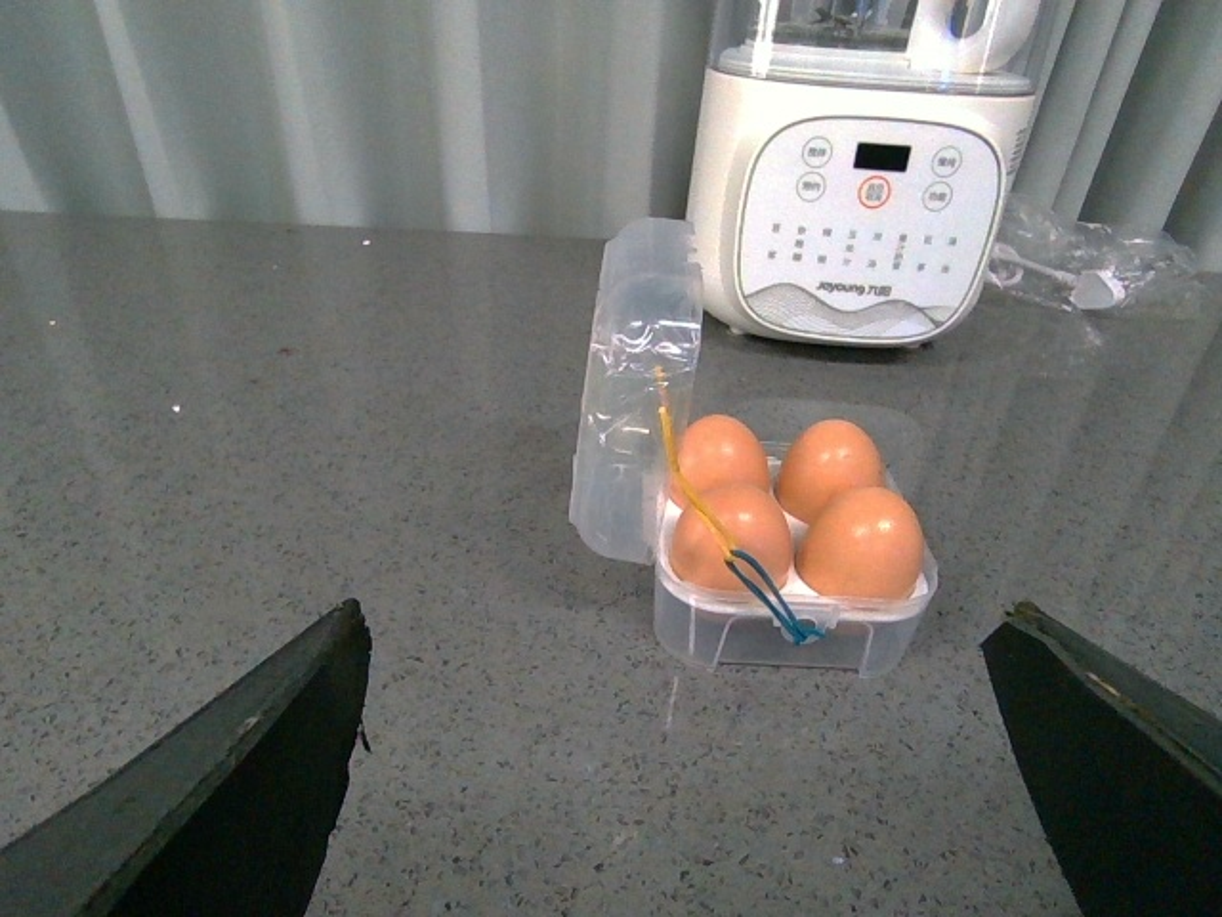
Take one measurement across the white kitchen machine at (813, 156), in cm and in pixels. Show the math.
Real size ≈ 19.2 cm
Endpoints: (698, 142), (1011, 181)
Apparent size = √((1011 - 698)² + (181 - 142)²) = 315 px
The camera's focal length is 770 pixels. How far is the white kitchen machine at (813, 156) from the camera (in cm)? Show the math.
Distance from the camera = focal length × real size / apparent size = 770 × 19.2 / 315 = 46.9 cm
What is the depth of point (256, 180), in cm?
72.5
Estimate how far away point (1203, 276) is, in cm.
74.6
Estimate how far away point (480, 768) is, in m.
0.236
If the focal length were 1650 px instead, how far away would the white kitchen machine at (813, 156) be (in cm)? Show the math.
Distance from the camera = focal length × real size / apparent size = 1650 × 19.2 / 315 = 100.6 cm
